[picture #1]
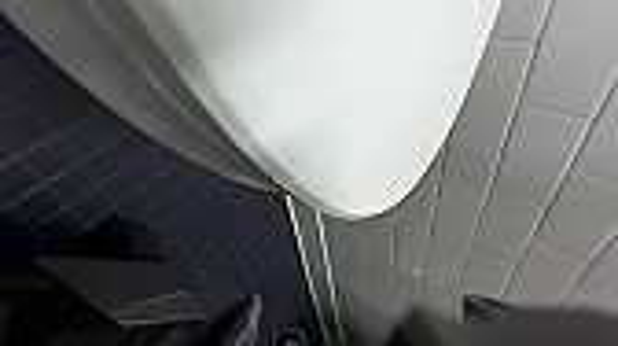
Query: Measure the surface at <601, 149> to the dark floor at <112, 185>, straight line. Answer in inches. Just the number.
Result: 27.3
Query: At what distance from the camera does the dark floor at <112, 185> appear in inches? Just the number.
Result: 21.8
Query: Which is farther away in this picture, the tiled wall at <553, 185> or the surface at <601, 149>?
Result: tiled wall at <553, 185>
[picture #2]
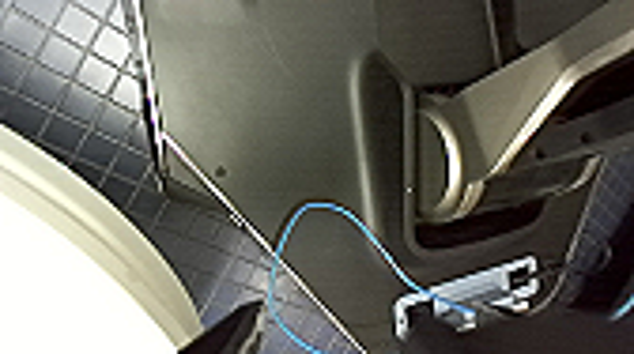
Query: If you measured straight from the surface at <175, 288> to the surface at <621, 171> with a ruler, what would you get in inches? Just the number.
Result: 52.2
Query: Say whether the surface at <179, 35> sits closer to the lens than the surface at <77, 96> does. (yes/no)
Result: yes
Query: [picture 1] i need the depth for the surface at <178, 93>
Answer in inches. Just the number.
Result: 4.2
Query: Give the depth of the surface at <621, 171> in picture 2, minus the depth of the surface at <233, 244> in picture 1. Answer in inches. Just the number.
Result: 7.0
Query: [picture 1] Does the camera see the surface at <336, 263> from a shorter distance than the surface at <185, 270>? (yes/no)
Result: no
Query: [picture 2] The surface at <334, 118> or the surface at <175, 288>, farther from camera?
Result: surface at <334, 118>
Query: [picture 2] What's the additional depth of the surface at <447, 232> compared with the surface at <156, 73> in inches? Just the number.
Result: 4.9
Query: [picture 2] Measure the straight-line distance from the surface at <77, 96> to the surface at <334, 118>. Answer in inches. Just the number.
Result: 17.5
